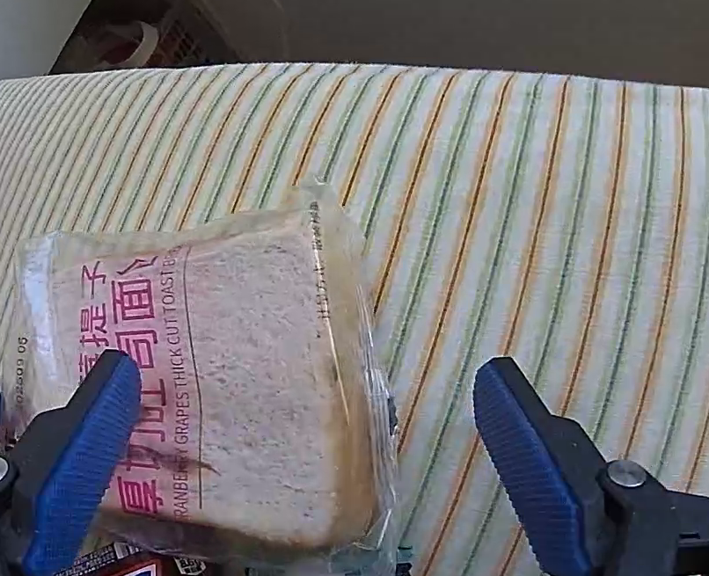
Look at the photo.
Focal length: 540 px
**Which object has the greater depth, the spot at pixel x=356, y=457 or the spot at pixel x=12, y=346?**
The spot at pixel x=12, y=346

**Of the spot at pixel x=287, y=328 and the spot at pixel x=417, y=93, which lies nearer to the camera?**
The spot at pixel x=287, y=328

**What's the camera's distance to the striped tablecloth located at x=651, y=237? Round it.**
About 5 inches

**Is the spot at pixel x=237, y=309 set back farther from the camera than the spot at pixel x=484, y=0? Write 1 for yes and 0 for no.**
0

